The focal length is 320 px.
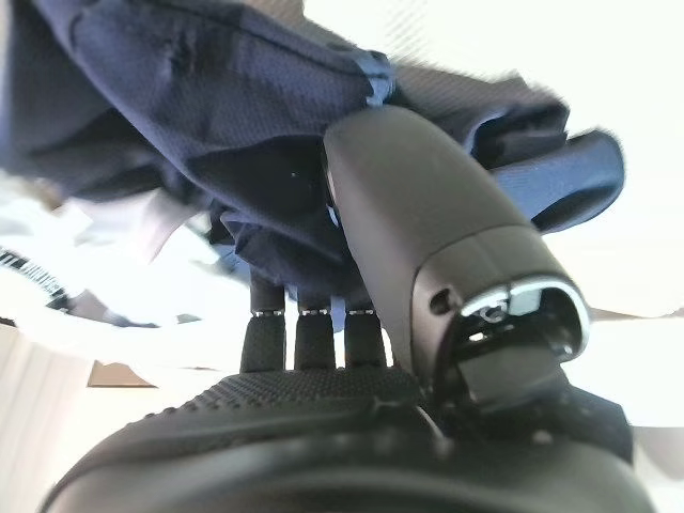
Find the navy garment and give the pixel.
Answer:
[214, 117]

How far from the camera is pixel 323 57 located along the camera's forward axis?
101mm

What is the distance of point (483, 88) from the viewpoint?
13.1cm
